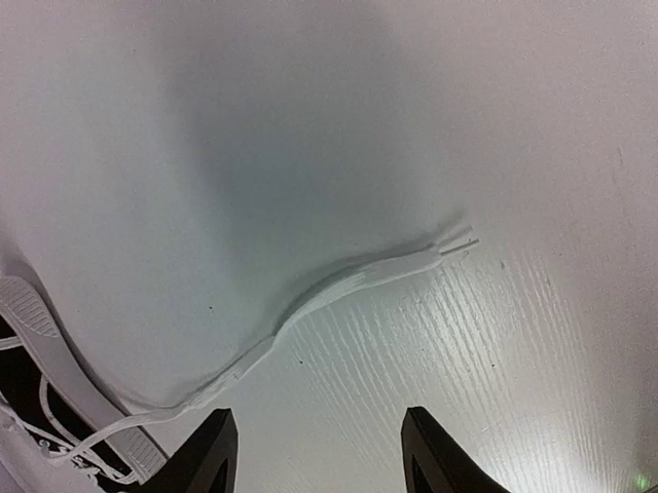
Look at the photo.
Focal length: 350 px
Which is the more distant of point x=538, y=62 and point x=447, y=333? Reply in plain English.
Of point x=538, y=62 and point x=447, y=333, the one farther from the camera is point x=447, y=333.
Which of these is closer to the viewer: point x=140, y=451 or point x=103, y=76? Reply in plain English.
Comparing point x=140, y=451 with point x=103, y=76, the nearer to the camera is point x=103, y=76.
What's the depth of point x=628, y=192 in this frame (m)? Reply in plain English.
The picture puts point x=628, y=192 at a depth of 0.128 m.
